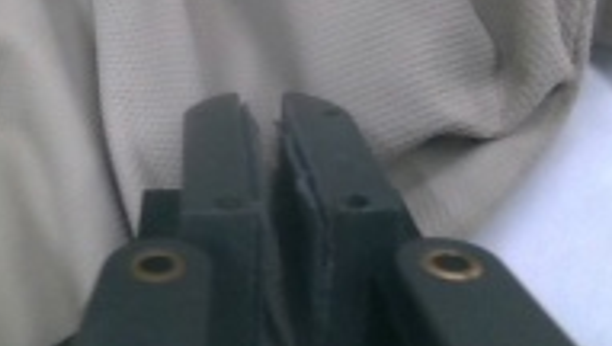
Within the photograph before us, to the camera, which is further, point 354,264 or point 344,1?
point 344,1

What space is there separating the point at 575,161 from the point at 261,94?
45 millimetres

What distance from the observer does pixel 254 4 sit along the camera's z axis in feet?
0.367

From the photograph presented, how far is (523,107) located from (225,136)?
0.139 ft

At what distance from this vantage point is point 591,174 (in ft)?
0.342

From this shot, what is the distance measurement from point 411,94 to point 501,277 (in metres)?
0.036

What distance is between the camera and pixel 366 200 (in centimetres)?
7.7

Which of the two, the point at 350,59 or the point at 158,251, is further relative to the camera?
the point at 350,59

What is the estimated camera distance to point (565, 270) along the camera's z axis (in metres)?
0.103

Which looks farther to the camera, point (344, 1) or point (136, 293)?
point (344, 1)

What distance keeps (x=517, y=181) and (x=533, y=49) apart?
19 millimetres

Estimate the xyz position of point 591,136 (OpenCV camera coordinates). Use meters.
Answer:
(0.040, -0.006, 0.106)

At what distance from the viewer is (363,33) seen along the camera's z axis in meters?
0.101

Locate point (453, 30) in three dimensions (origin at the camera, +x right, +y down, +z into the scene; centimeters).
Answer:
(2.1, -2.1, 10.3)

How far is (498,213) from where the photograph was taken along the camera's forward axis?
0.326 ft

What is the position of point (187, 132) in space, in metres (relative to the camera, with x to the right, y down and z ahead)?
(-0.016, -0.005, 0.092)

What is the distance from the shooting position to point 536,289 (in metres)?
0.099

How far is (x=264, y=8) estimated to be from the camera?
110 mm

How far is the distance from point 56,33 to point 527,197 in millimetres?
74

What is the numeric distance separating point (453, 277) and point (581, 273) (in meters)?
0.048

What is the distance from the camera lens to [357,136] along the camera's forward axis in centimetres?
8.9
